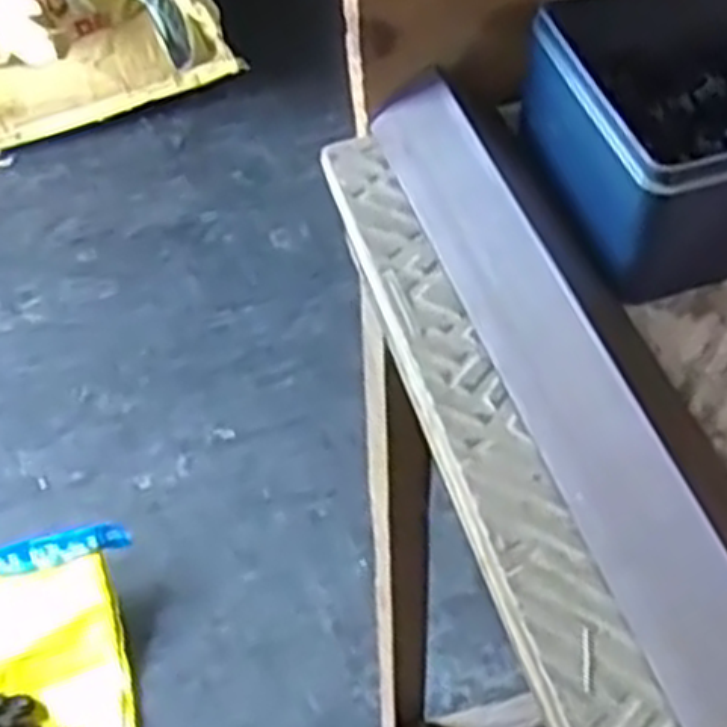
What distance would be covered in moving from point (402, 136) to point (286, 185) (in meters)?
1.179

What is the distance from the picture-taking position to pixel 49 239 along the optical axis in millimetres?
1469

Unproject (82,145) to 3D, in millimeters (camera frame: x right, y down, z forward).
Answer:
(-391, -303, 1601)

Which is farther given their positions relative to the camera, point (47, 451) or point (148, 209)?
point (148, 209)

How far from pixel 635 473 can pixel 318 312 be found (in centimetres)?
109.8

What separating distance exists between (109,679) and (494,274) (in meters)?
0.875

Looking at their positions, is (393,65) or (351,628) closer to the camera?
(393,65)

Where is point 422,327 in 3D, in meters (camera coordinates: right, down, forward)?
(0.019, -0.012, 0.374)

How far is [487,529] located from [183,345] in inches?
43.36

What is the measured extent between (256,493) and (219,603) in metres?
0.130

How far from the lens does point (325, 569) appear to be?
1.212 meters

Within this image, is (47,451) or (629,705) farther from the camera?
(47,451)

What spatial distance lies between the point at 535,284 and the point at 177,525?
0.960 m

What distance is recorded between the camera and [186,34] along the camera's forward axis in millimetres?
1471

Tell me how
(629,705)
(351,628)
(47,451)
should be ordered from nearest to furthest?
(629,705)
(351,628)
(47,451)

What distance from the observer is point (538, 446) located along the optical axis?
1.135 ft

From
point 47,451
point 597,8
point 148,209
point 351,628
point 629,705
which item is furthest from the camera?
point 148,209

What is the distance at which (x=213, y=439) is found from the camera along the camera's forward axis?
4.343 feet

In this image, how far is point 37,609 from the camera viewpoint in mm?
1148

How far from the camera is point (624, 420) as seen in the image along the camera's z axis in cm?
32.7

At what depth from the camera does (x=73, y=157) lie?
1598 mm

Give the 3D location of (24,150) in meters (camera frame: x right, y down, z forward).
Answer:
(-0.466, -0.294, 1.586)

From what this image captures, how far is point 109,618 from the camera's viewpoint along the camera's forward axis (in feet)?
3.789
